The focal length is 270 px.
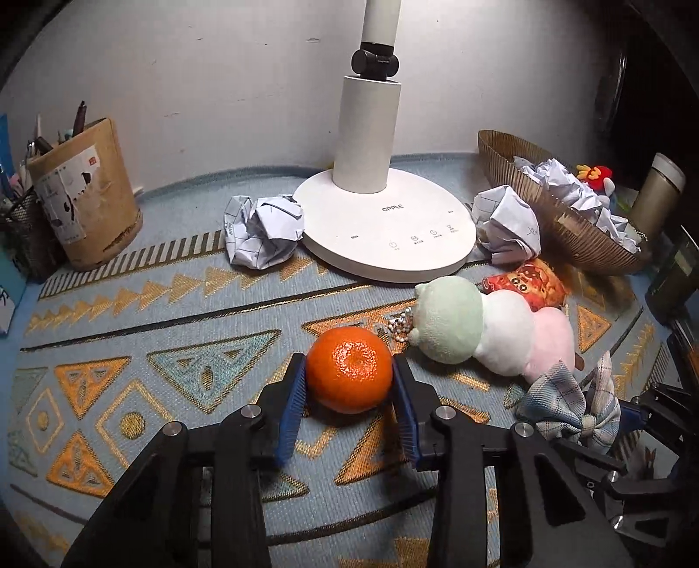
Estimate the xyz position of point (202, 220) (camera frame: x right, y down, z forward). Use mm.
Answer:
(-131, -64, 213)

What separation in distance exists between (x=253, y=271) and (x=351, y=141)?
0.417ft

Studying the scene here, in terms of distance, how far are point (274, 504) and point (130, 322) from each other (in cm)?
14.5

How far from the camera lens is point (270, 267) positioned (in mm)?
180

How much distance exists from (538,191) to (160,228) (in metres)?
0.336

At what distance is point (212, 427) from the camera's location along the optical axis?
2.91 inches

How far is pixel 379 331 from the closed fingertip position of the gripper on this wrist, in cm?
3.3

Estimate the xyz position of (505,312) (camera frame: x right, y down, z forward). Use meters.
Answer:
(0.088, 0.012, 0.131)

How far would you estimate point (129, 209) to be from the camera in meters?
0.179

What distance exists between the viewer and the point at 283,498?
91 mm

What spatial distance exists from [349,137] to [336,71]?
0.305 feet

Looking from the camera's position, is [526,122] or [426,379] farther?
[526,122]

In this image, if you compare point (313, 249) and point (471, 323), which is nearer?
point (471, 323)

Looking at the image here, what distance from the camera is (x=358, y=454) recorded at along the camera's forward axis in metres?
0.109

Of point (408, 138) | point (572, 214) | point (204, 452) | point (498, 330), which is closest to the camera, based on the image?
point (204, 452)

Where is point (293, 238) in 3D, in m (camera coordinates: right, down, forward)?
(-0.033, -0.033, 0.164)

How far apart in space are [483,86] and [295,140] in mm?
249

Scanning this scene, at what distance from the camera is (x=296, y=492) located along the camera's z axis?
3.69 inches

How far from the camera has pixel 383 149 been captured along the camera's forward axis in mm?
198

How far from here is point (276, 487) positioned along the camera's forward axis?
0.309 feet

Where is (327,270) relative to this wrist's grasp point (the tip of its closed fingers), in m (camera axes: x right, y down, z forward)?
(-0.013, -0.049, 0.053)

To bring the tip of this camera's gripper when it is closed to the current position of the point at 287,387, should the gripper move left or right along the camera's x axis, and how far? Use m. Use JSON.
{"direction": "left", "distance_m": 0.022}

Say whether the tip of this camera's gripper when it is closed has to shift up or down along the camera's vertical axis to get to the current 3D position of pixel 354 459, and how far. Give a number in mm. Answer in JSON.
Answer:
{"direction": "down", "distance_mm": 43}

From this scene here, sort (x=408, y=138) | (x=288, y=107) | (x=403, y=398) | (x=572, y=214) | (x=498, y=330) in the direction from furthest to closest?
(x=408, y=138) → (x=288, y=107) → (x=572, y=214) → (x=498, y=330) → (x=403, y=398)

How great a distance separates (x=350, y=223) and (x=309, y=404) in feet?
0.423

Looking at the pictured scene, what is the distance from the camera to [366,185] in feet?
0.718

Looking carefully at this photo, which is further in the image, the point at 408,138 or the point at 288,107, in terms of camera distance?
the point at 408,138
